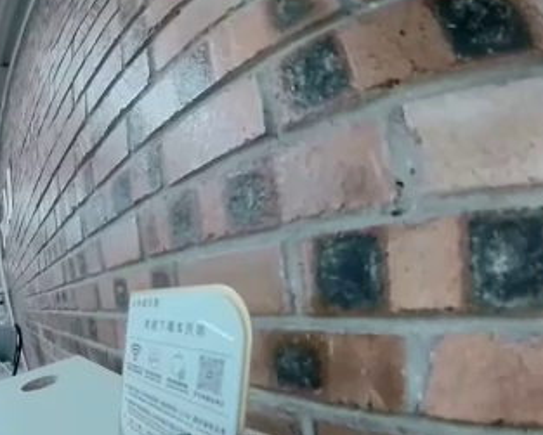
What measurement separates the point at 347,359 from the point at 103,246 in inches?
13.62

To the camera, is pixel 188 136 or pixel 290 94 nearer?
pixel 290 94

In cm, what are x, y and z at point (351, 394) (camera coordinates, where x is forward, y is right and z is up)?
(14.0, 5.6, -10.7)

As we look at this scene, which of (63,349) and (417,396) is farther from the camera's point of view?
(63,349)

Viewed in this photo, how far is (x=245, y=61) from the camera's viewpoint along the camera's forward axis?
196mm

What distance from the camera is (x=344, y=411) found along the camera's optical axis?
14.1 cm

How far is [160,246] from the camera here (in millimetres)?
249

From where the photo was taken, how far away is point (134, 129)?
10.95 inches

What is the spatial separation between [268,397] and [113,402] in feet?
0.607

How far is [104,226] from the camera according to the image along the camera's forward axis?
1.059 ft

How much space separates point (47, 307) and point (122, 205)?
2.183ft

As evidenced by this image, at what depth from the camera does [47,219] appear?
526mm

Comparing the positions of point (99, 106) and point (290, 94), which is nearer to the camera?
point (290, 94)

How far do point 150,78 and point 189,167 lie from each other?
0.128 meters

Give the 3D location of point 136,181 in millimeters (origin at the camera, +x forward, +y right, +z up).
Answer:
(274, -146, 47)

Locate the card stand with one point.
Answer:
[183, 366]

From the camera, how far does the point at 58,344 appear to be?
567mm

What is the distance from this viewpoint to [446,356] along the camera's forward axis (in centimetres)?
11.8
